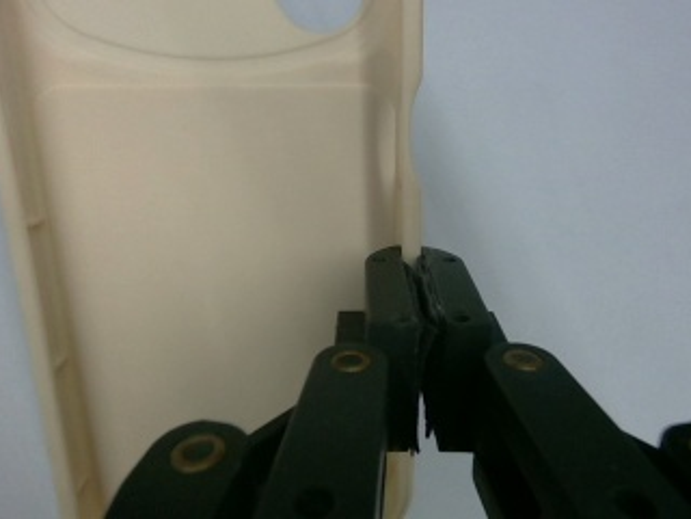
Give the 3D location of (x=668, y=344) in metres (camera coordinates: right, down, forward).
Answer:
(0.147, 0.039, 0.204)

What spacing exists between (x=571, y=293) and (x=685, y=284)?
6.3 cm

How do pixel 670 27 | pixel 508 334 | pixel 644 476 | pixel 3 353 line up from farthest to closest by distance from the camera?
pixel 670 27
pixel 508 334
pixel 3 353
pixel 644 476

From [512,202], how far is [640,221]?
6.6 cm

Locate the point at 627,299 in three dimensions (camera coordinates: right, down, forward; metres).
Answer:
(0.127, 0.018, 0.204)

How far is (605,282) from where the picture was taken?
0.204 meters

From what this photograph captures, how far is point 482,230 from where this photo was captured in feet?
0.647

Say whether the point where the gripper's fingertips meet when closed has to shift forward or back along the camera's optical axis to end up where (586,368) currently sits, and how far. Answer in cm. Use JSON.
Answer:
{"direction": "forward", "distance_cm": 8.3}

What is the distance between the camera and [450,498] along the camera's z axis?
0.579ft

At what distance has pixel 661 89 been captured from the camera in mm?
228

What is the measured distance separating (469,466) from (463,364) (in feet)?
0.416

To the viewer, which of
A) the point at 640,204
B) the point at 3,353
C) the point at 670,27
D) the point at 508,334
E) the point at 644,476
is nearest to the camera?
the point at 644,476

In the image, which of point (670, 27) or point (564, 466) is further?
point (670, 27)

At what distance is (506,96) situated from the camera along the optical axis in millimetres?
211

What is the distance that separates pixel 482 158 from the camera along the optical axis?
7.99 inches

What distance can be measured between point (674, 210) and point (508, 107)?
97mm

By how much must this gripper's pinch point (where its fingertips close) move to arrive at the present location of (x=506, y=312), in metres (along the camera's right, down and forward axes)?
(0.052, 0.016, 0.081)

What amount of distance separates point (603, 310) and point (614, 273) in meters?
0.018

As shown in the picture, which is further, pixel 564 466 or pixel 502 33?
pixel 502 33

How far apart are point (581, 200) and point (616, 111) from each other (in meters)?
0.053

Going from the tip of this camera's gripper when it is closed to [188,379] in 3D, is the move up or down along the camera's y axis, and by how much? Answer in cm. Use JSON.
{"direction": "down", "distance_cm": 2.6}

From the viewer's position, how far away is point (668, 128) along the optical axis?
225mm

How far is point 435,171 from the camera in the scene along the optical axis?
0.649ft

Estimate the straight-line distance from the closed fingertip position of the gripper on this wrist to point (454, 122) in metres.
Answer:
0.118

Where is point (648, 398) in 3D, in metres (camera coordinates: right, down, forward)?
(0.134, 0.061, 0.198)

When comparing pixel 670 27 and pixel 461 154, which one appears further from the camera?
pixel 670 27

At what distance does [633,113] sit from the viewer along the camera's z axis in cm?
22.3
